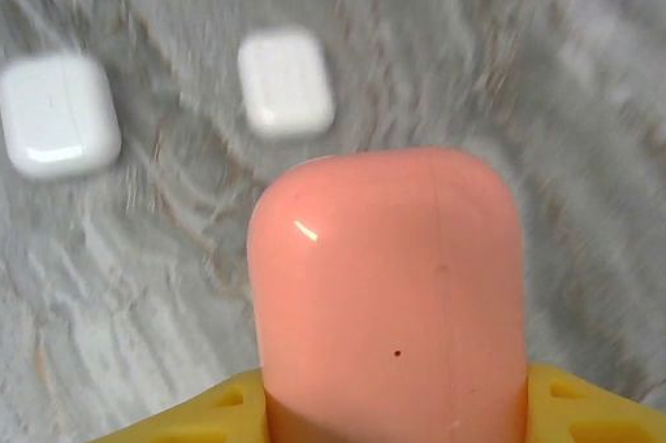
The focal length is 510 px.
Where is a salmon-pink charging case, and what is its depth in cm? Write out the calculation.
Pixel: (384, 255)
Edge pixels: (258, 335), (522, 315)
Apparent size = √((522 - 258)² + (335 - 315)²) = 265 px
Real size ≈ 4.2 cm
Depth = focal length × real size / apparent size = 510 × 4.2 / 265 = 8.1 cm
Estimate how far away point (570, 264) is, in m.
0.28
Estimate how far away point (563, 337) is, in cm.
26.2
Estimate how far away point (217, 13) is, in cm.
28.0
